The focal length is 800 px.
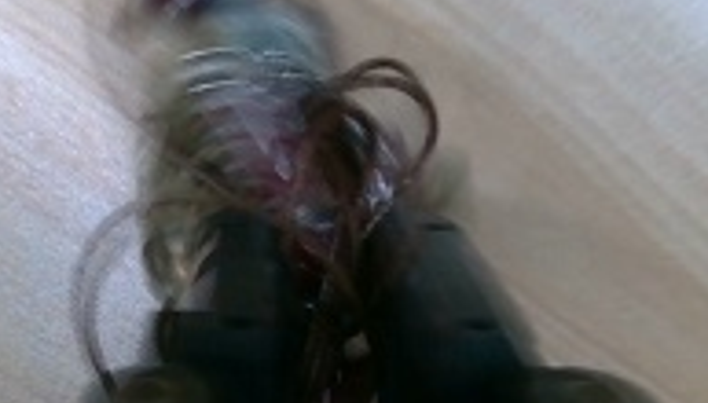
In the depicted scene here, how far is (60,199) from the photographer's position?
0.115 metres

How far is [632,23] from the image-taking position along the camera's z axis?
11.6 cm

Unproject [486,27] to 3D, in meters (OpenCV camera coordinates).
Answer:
(0.018, -0.024, 0.115)

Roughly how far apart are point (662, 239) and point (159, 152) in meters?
0.073

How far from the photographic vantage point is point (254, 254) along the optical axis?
87 millimetres

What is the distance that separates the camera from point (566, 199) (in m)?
0.120

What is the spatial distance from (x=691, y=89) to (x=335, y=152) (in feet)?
0.182

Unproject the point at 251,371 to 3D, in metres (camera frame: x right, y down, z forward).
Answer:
(-0.010, 0.016, 0.074)

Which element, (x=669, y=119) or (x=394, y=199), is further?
(x=669, y=119)

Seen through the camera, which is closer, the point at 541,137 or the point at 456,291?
the point at 456,291

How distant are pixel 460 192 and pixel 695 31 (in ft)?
0.126

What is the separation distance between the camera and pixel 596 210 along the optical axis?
0.120 metres

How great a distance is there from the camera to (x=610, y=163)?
11.9 centimetres

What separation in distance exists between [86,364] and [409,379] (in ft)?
0.206

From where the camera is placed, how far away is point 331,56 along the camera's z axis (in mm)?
104

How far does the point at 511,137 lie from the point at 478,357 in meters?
0.050

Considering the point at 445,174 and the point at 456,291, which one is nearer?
the point at 456,291

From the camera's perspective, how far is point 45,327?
11.8 cm

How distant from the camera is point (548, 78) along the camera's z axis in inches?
4.59

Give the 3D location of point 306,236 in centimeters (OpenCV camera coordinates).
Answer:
(-0.6, 0.4, 9.3)

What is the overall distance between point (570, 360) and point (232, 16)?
0.235 ft
